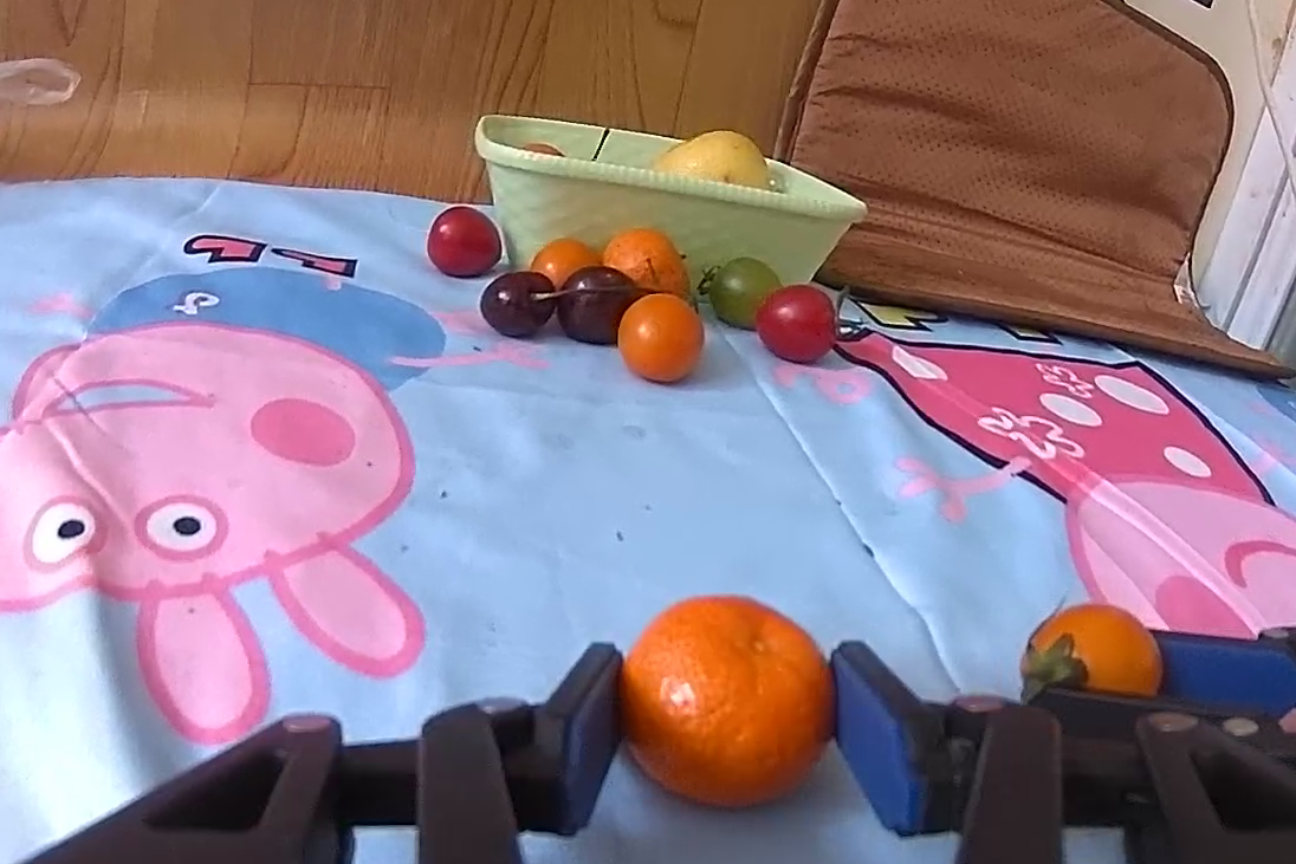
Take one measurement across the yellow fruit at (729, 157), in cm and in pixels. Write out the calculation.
Real size ≈ 5.1 cm
Edge pixels: (671, 148), (766, 163)
Apparent size = √((766 - 671)² + (163 - 148)²) = 96 px
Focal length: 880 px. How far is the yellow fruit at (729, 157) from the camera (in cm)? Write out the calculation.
Depth = focal length · real size / apparent size = 880 · 5.1 / 96 = 46.8 cm
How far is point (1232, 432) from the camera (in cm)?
40.2
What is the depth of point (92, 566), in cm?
15.1
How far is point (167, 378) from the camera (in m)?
0.223
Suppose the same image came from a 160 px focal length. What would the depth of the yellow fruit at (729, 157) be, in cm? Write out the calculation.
Depth = focal length · real size / apparent size = 160 · 5.1 / 96 = 8.5 cm
